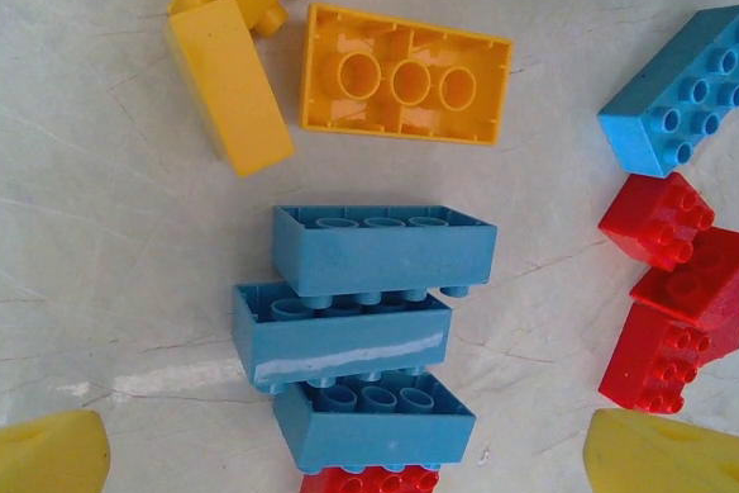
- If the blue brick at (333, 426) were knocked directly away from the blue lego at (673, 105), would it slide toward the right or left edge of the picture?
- left
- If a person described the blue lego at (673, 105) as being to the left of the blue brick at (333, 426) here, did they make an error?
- yes
